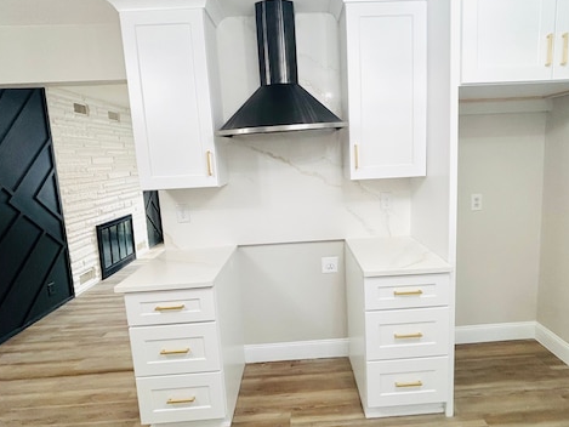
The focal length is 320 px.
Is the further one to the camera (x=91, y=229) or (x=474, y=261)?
(x=91, y=229)

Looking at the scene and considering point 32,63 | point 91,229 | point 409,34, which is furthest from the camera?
point 91,229

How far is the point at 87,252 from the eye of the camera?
173 inches

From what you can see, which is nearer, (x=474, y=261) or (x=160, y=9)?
(x=160, y=9)

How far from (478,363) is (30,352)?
11.8ft

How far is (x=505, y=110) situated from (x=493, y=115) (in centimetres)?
8

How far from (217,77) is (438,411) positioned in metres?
2.46

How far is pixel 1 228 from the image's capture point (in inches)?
129

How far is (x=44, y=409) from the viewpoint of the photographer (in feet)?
7.43

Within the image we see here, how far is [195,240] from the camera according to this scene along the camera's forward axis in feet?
7.79

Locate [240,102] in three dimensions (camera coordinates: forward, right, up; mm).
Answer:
(2191, -291, 774)

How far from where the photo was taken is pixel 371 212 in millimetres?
2269

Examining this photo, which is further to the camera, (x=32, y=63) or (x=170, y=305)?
(x=32, y=63)

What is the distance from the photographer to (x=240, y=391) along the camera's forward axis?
221 centimetres

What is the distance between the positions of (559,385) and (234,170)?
8.33 feet

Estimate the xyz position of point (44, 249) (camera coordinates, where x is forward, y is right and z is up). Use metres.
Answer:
(3.73, -2.58, -0.37)

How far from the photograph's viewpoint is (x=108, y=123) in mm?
4800

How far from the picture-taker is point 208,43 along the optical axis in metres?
1.86

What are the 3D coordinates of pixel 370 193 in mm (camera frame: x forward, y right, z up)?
(2244, 633, 149)

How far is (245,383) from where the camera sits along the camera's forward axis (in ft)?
7.46

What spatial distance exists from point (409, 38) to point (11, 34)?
251 cm

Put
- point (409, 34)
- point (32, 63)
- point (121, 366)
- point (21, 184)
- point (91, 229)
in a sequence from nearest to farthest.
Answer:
point (409, 34) < point (32, 63) < point (121, 366) < point (21, 184) < point (91, 229)

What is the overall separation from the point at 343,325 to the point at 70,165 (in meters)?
3.79
